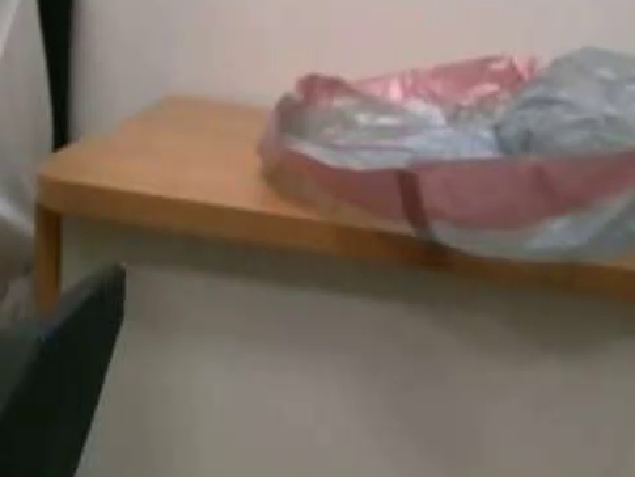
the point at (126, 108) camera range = 0.66 m
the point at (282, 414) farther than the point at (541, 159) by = 0.08 m
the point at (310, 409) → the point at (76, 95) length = 0.43 m
